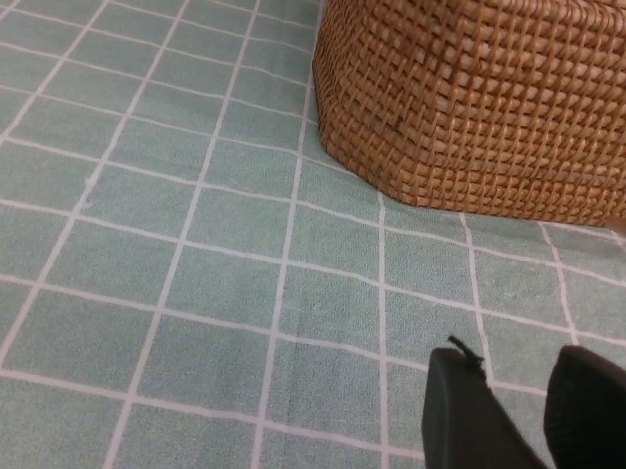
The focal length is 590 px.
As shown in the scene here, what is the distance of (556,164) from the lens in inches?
12.19

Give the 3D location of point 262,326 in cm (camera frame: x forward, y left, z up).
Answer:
(24.2, 2.1, -3.8)

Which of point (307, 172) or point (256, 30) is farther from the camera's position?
point (256, 30)

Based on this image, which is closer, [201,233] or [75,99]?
[201,233]

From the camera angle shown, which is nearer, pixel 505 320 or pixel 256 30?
pixel 505 320

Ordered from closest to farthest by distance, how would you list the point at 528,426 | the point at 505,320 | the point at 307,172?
the point at 528,426, the point at 505,320, the point at 307,172

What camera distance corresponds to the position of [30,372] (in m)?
0.205

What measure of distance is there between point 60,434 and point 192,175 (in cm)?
14.3

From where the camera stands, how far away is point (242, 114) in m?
0.341

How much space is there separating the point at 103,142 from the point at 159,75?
0.071 meters

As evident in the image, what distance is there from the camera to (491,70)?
269mm

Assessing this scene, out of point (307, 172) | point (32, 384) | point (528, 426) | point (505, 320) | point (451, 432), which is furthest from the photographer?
point (307, 172)

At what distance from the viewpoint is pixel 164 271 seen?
0.249 m

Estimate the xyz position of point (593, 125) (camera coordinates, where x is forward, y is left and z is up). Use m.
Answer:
(0.294, -0.135, 0.053)

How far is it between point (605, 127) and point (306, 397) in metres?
0.197

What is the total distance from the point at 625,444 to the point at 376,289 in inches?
6.99

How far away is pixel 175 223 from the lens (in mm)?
270

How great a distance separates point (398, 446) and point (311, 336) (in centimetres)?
5.5

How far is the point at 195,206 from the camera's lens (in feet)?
0.920

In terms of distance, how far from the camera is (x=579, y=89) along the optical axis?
0.279 meters

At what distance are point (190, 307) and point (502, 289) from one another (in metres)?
0.153

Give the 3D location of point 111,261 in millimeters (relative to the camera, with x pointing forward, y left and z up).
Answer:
(246, 86, -11)

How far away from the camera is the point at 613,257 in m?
0.334
